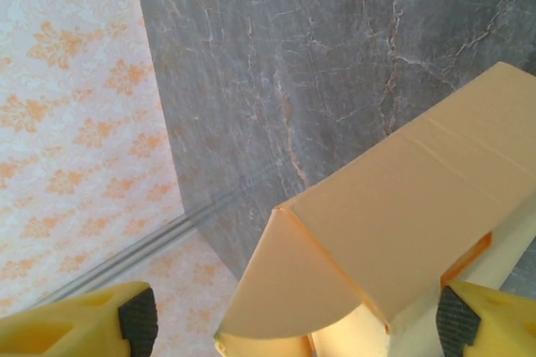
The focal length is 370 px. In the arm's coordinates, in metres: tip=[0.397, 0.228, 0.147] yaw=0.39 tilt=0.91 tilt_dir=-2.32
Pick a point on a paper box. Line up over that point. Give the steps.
Paper box: pixel (447, 200)
Where the gripper would land: (295, 297)
Gap right in the image ~ 0.010 m
Gap up in the image ~ 0.009 m
Image right, in the arm's axes = (cos(yaw), sin(yaw)) = (cos(0.39), sin(0.39)) = (0.925, 0.380)
Image up, in the arm's axes = (-sin(yaw), cos(yaw)) = (-0.380, 0.925)
Move = gap right * image right + gap up * image up = 0.010 * (0.925, 0.380) + 0.009 * (-0.380, 0.925) = (0.006, 0.012) m
Goal = tip + move = (0.397, 0.228) + (0.006, 0.012) = (0.403, 0.240) m
Distance to move = sqrt(0.006**2 + 0.012**2) = 0.013 m
Lined up before moving (within 0.02 m)? 0.013 < 0.02, so yes
